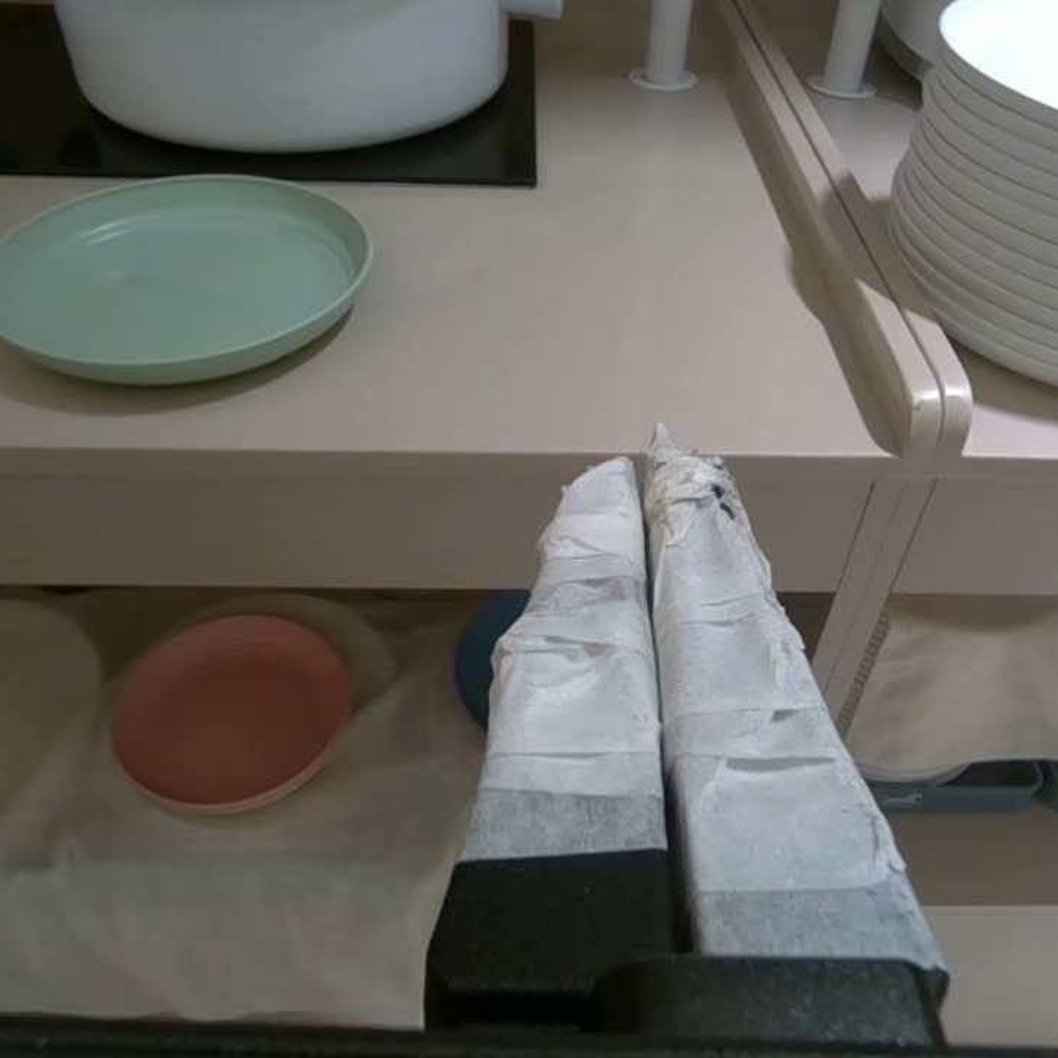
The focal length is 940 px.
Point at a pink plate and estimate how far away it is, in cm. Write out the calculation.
Pixel: (231, 713)
Edges: (112, 745), (350, 677)
Apparent span = sqrt((350 - 112)^2 + (745 - 677)^2) = 248 px
Physical span ≈ 19.6 cm
Depth = focal length * physical span / apparent span = 940 * 19.6 / 248 = 74.3 cm
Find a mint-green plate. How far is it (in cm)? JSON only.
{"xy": [172, 276], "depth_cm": 50.3}
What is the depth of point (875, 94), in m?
0.74
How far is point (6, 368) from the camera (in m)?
0.44
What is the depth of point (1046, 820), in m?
0.82
